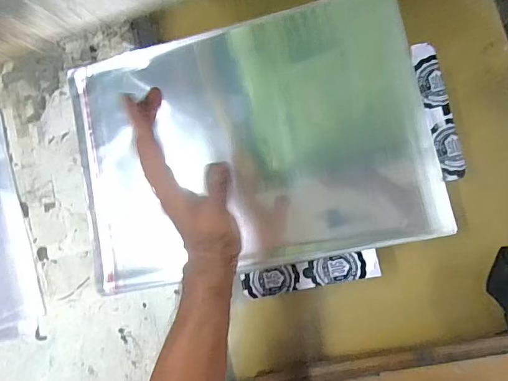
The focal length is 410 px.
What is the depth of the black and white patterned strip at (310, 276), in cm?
48.0
